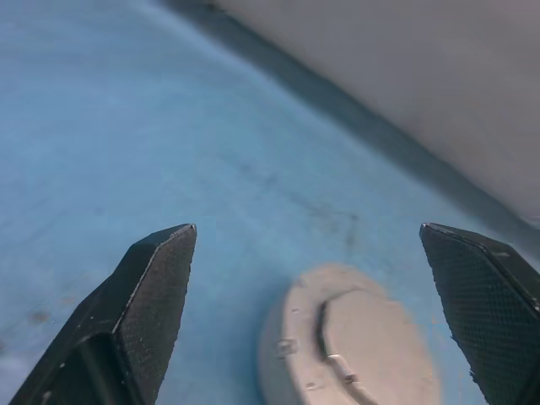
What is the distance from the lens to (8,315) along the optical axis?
0.507ft

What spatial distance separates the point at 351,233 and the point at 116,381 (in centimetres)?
28.6

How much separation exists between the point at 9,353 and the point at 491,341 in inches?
7.33

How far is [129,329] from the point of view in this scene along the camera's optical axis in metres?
0.062

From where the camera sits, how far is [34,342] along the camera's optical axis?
153mm

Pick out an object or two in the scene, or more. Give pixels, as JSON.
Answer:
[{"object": "raised central hub", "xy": [363, 333]}]

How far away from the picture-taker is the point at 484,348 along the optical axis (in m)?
0.073

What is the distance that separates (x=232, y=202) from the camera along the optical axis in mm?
277

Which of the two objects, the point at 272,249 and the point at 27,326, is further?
the point at 272,249

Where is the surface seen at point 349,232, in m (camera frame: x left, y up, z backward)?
(-0.076, -0.026, -0.326)

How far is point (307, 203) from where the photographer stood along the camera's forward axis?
32.6cm

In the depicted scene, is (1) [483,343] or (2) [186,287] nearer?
(1) [483,343]

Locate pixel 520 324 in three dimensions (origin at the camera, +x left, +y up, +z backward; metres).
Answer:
(-0.048, -0.023, -0.063)

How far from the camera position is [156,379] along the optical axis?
7.3cm

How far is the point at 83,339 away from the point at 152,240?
30 mm

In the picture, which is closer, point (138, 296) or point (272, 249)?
point (138, 296)

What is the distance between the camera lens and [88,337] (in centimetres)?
5.7
